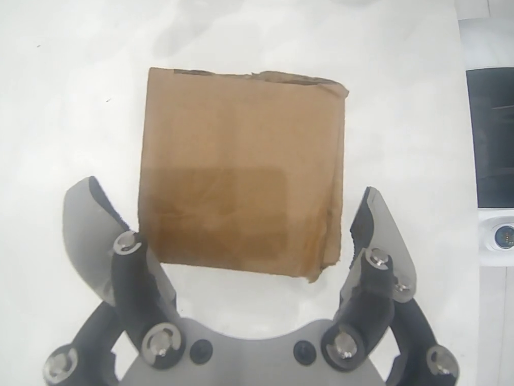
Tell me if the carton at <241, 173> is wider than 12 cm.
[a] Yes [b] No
b
